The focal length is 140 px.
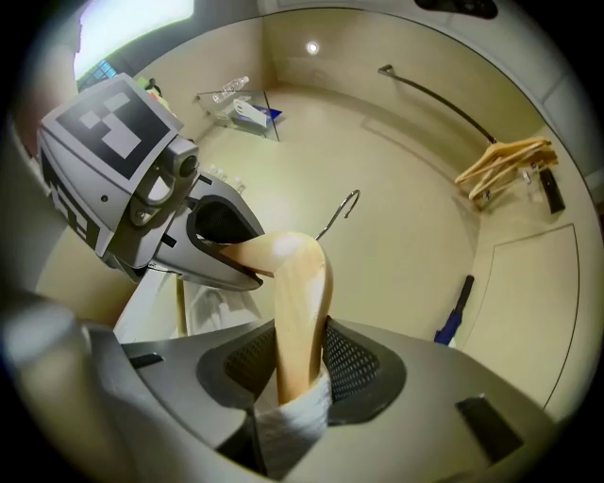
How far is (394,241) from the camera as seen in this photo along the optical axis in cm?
46.1

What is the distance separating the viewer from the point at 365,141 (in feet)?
1.841

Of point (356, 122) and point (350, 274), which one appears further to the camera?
point (356, 122)

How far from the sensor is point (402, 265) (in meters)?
0.443

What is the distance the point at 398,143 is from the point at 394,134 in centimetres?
7.4

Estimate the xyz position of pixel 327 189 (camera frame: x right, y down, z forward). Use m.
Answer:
(0.090, -0.211, 0.522)

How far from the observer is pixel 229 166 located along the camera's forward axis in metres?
0.591

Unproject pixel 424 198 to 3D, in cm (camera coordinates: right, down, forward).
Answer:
(51.1, -19.4, 48.5)

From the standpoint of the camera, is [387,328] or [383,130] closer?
[387,328]

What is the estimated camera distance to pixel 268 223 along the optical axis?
514 millimetres

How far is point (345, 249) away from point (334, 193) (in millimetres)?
214

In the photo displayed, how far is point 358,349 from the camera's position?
6.5 centimetres

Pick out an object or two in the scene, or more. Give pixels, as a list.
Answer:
- woven white bathrobe (293,420)

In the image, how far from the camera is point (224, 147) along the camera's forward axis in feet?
2.055

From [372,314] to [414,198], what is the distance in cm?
48.5

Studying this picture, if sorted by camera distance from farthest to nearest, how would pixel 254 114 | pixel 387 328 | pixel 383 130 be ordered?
pixel 383 130
pixel 254 114
pixel 387 328

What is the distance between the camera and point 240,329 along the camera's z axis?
0.260ft

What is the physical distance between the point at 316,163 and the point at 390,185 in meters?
0.316
